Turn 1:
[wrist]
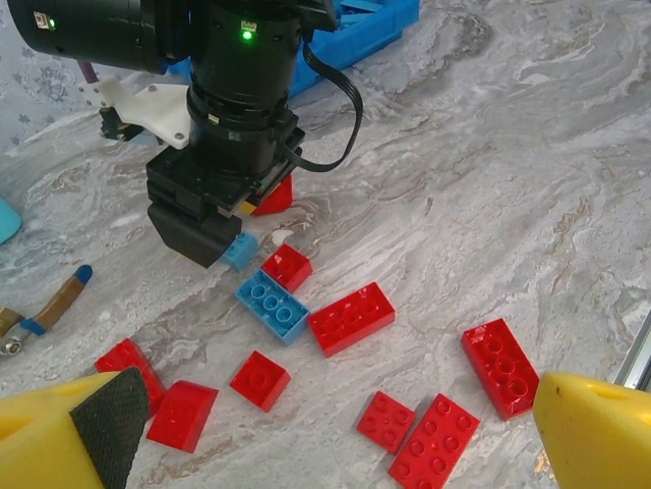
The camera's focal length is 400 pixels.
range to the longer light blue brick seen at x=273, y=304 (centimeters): 33.9
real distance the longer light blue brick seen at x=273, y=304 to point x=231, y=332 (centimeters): 4.5
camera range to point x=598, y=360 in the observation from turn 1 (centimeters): 29.4
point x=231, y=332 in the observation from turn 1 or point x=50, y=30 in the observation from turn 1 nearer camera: point x=50, y=30 in the observation from turn 1
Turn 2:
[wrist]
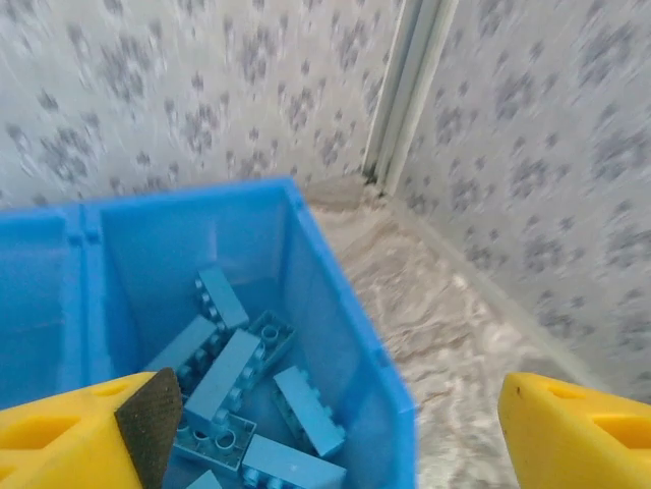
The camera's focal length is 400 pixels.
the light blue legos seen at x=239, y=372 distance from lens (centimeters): 26.3
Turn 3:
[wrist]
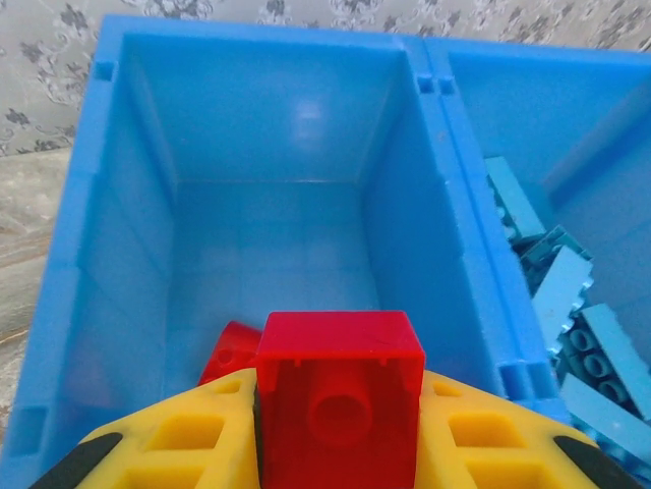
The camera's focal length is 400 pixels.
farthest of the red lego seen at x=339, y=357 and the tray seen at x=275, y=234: tray
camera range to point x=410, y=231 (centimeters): 19.9
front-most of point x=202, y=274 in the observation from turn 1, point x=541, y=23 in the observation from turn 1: point x=202, y=274 in the observation from turn 1
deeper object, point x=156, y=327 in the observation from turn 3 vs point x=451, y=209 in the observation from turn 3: point x=156, y=327 in the observation from turn 3
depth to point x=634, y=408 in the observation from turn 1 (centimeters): 7.0
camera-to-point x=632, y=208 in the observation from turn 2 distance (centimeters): 35.5
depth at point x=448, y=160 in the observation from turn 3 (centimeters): 16.9
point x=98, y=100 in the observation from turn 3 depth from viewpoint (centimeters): 15.7
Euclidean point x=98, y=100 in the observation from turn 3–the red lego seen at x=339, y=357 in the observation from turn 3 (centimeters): 14.8
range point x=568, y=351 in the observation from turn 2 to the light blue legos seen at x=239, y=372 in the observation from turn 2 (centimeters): 38.1
